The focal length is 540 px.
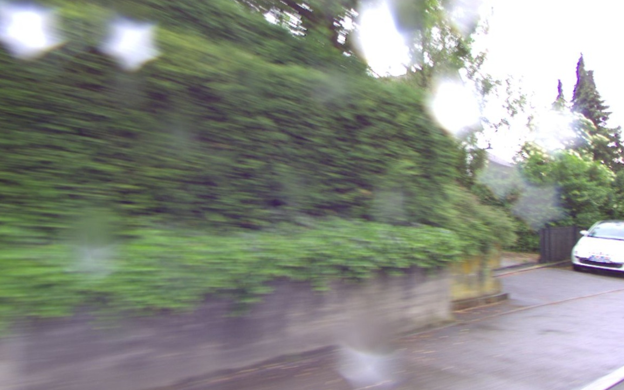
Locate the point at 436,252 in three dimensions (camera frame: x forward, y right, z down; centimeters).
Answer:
(789, 174, 80)

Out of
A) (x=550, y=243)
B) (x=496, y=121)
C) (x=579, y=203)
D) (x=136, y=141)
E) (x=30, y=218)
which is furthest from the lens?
(x=496, y=121)

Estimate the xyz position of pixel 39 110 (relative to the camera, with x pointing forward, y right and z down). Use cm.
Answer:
(420, -224, -67)

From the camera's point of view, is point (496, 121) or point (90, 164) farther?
point (496, 121)

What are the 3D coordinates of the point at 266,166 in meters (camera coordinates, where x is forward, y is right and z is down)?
(6.52, -0.57, -0.32)

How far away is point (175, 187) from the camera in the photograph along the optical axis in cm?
558

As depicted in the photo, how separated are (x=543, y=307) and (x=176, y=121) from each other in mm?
7589

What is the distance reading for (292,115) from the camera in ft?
22.0

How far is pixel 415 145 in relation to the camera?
8.50 metres

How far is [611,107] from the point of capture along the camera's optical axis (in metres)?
46.1

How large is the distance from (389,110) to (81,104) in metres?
4.74

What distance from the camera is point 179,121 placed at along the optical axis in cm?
516

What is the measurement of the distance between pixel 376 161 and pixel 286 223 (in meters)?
2.06

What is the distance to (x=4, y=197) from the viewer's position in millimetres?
4048

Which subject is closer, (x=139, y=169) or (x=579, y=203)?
(x=139, y=169)

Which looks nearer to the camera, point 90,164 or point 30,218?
point 30,218

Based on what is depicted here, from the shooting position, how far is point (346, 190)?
25.7 feet

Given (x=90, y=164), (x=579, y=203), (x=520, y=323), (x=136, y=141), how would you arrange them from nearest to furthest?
1. (x=90, y=164)
2. (x=136, y=141)
3. (x=520, y=323)
4. (x=579, y=203)

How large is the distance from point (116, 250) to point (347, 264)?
2.89 m

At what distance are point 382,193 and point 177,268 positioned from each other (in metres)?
4.09

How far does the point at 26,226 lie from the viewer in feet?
13.6

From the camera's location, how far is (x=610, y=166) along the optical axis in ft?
64.4

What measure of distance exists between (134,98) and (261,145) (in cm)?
177
